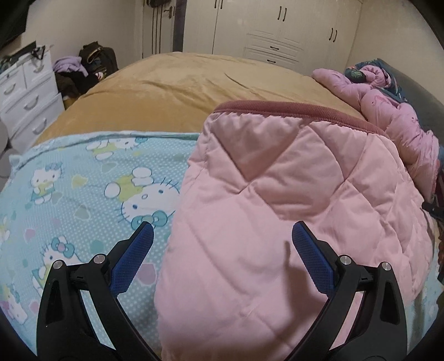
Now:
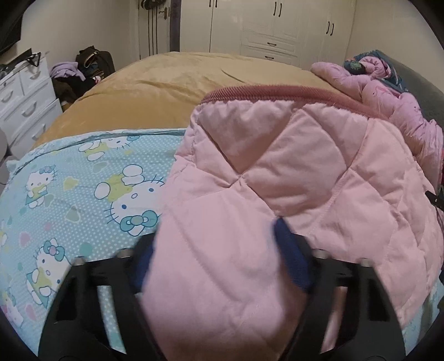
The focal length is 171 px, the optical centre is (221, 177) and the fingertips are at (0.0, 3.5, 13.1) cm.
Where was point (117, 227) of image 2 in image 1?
[128, 226]
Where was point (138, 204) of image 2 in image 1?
[149, 204]
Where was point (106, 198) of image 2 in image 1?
[117, 198]
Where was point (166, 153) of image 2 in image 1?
[175, 156]
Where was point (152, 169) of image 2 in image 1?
[161, 171]
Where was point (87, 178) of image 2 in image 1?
[96, 178]
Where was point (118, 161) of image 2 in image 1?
[127, 162]
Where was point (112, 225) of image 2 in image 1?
[123, 224]
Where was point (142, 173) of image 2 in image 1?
[151, 175]
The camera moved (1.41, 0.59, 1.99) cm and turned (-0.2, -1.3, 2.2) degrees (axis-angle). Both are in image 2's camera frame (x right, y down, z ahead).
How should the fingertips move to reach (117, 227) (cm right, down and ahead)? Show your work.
Same point in image 1: (128, 226)
Lens distortion: too large to triangulate
Estimated depth ≈ 17.6 cm
Right of the camera ≈ -12.9 cm
Down from the camera ≈ 6.2 cm
Offset = (right, down, depth) - fingertips = (-12.9, 6.2, 17.6) - (0.0, 3.5, 13.1) = (-12.9, 2.7, 4.5) cm
If I closed now, would that point be between the fingertips? no
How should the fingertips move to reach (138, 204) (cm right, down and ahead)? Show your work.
Same point in image 1: (149, 204)
Lens distortion: too large to triangulate
Estimated depth ≈ 20.2 cm
Right of the camera ≈ -10.8 cm
Down from the camera ≈ 3.5 cm
Offset = (right, down, depth) - fingertips = (-10.8, 3.5, 20.2) - (0.0, 3.5, 13.1) = (-10.8, 0.0, 7.1) cm
If I closed now, would that point be between the fingertips? no
